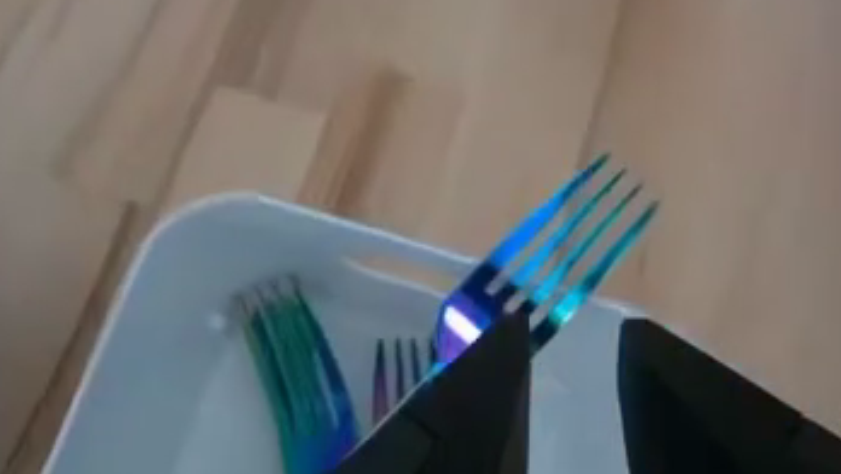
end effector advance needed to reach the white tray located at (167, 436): 102 mm.
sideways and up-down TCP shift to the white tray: Left 115 mm, down 84 mm.
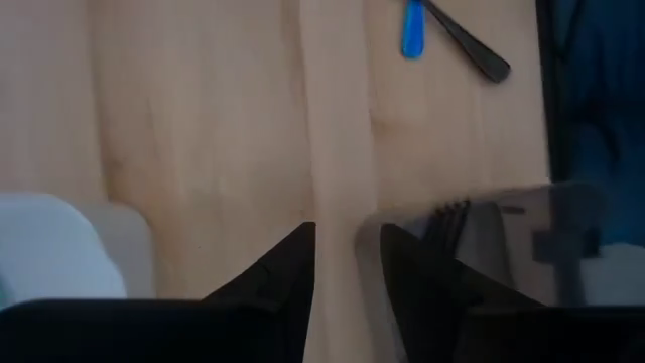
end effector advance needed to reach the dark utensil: 177 mm.
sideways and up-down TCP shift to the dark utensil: Right 119 mm, up 59 mm.
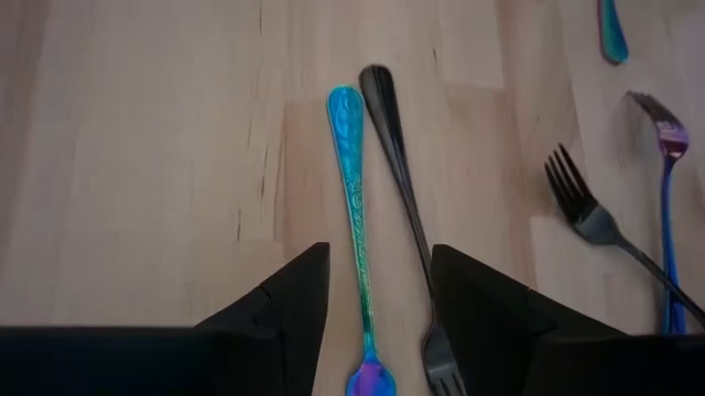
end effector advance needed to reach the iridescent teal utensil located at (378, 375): 32 mm.
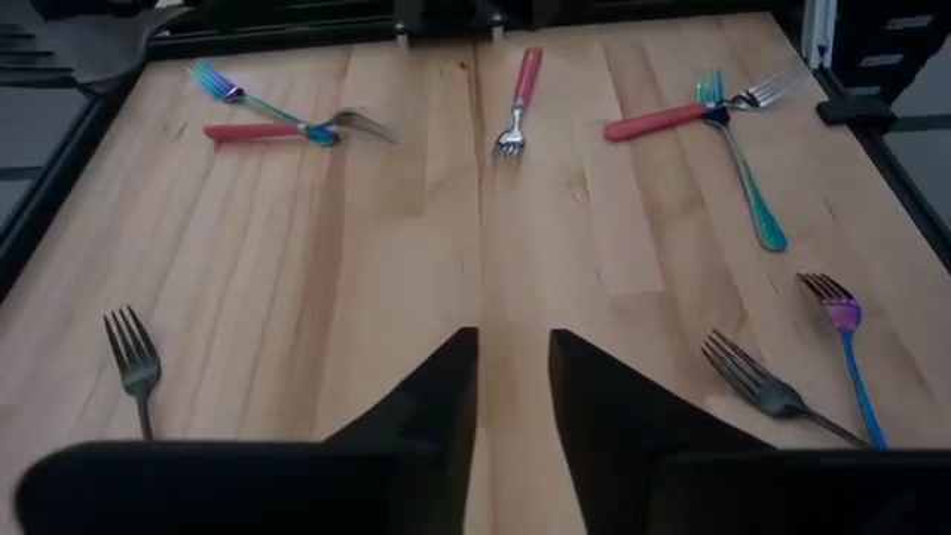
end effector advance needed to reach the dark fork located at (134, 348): 212 mm.
